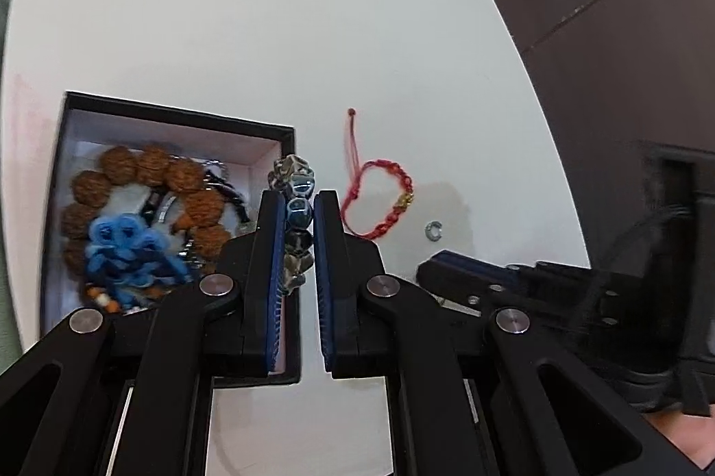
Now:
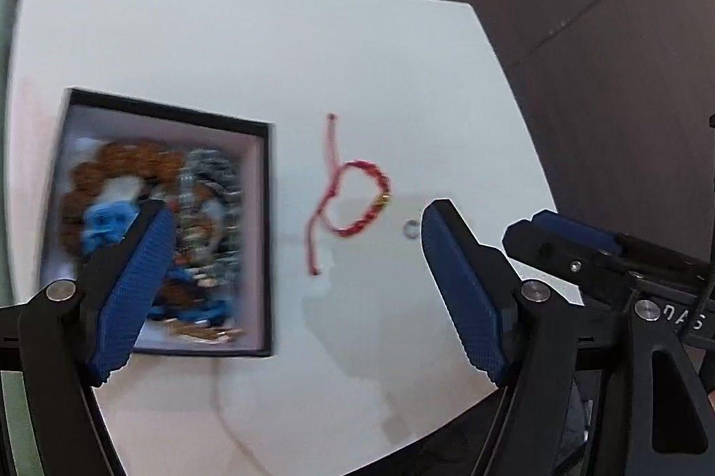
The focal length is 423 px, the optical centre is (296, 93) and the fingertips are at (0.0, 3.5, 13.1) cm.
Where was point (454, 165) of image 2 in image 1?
[476, 160]
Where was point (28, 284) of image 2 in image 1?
[30, 303]
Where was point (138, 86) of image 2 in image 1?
[143, 82]
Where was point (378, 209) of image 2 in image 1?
[401, 211]
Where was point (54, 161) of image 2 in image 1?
[52, 170]
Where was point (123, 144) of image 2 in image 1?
[129, 148]
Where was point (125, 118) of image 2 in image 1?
[128, 122]
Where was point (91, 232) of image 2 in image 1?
[95, 248]
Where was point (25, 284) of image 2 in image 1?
[25, 304]
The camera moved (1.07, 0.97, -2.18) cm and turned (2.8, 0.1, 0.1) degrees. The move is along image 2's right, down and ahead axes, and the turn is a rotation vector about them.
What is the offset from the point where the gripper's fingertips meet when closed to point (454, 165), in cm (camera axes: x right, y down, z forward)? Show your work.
In image 1: (476, 160)
Lens distortion: too large to triangulate
Estimated depth ~ 33.1 cm
Right of the camera ~ 13.2 cm
Down from the camera ~ 6.0 cm
From the fingertips = (right, down, depth) - fingertips = (13.2, 6.0, 33.1) - (0.0, 3.5, 13.1) = (13.2, 2.5, 20.0) cm
Between the fingers? no
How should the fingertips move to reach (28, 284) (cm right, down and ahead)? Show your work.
In image 1: (30, 303)
Lens distortion: too large to triangulate
Estimated depth ~ 17.4 cm
Right of the camera ~ -14.2 cm
Down from the camera ~ 10.1 cm
From the fingertips = (right, down, depth) - fingertips = (-14.2, 10.1, 17.4) - (0.0, 3.5, 13.1) = (-14.2, 6.6, 4.3) cm
Between the fingers? no
